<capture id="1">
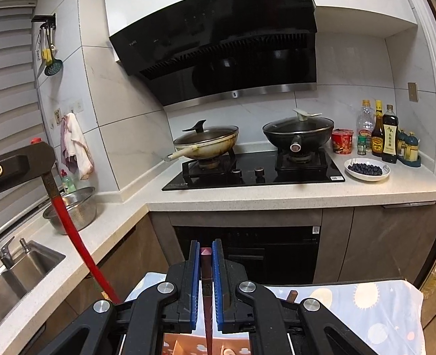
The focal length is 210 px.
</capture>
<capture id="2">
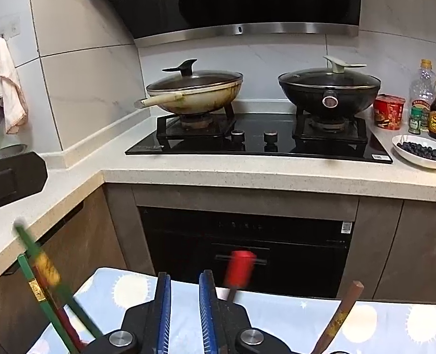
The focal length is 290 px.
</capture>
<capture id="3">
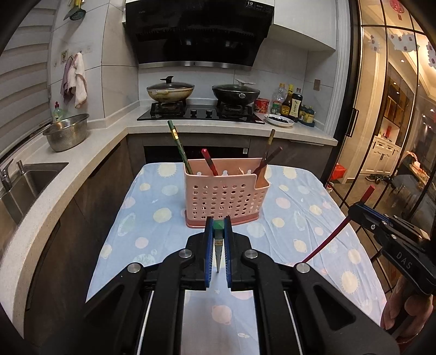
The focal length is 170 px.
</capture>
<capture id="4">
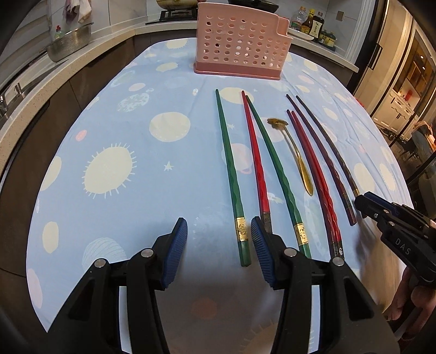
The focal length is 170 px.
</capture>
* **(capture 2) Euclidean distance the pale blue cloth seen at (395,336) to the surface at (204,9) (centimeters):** 109.9
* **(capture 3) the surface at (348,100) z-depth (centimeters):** 79.3
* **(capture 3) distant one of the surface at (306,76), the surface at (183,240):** surface at (306,76)
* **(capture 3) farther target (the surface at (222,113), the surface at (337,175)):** surface at (337,175)
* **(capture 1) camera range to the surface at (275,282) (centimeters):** 82.0
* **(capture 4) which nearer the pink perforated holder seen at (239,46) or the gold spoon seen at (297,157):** gold spoon
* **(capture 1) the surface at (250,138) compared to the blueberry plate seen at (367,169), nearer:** blueberry plate seen at (367,169)
